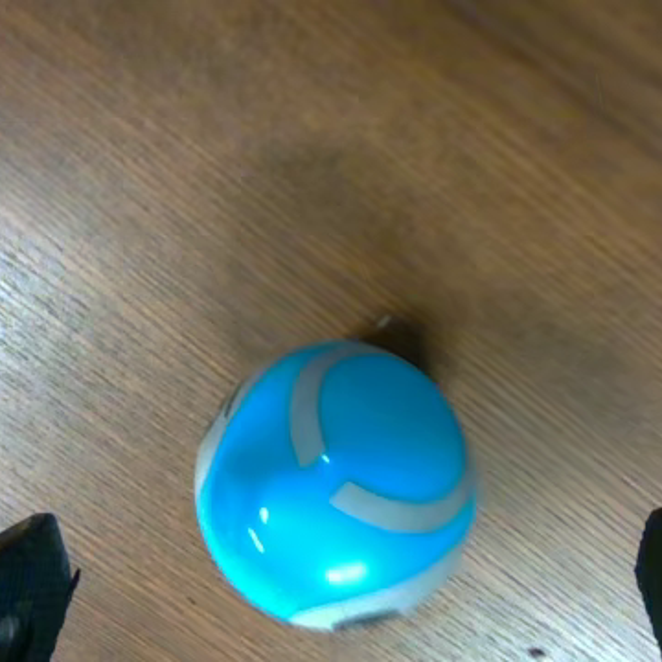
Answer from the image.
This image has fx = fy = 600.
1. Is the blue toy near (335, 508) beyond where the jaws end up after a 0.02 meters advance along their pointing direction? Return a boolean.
false
